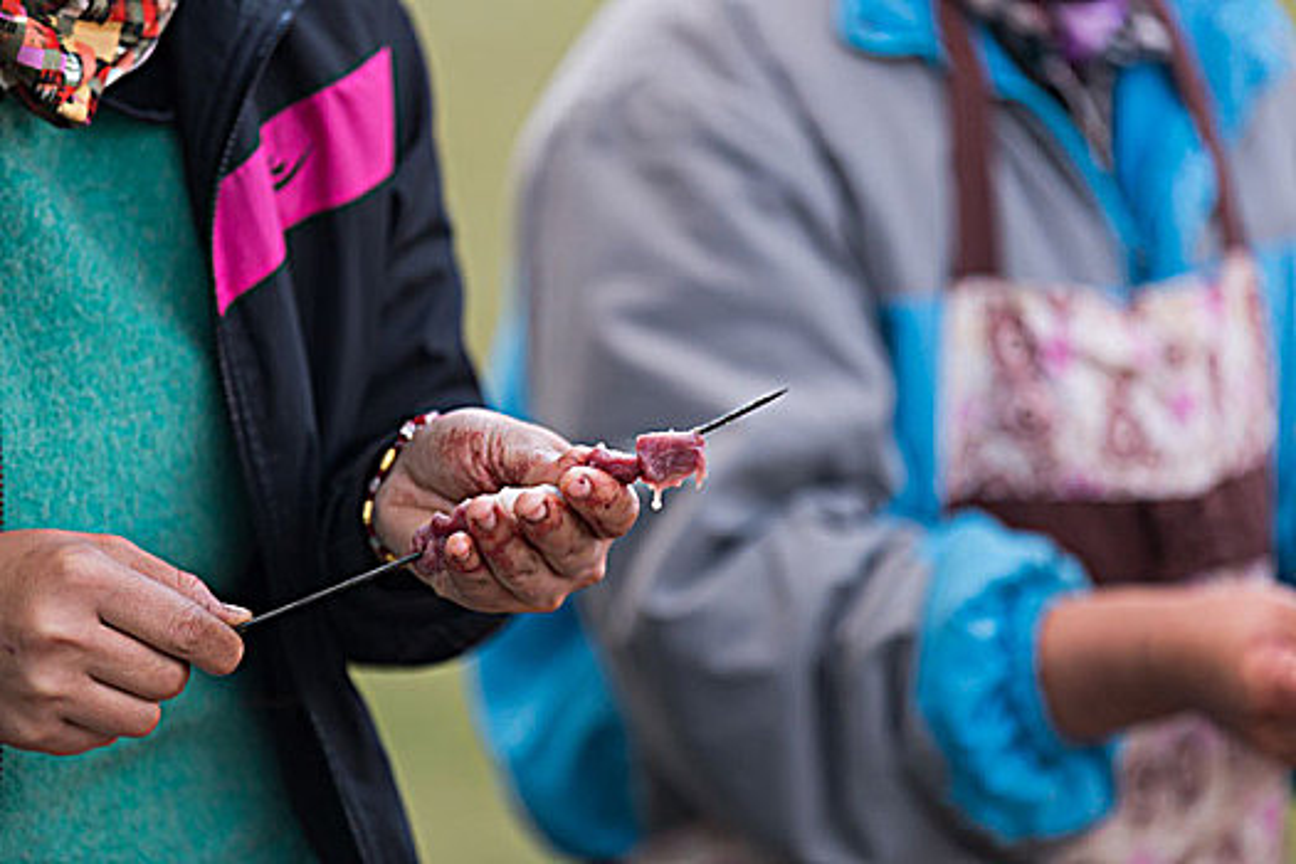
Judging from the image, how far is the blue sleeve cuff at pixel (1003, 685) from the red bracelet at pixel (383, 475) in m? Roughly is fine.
0.6m
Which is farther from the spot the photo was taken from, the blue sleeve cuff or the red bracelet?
The blue sleeve cuff
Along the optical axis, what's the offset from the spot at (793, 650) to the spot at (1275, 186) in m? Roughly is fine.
0.3m
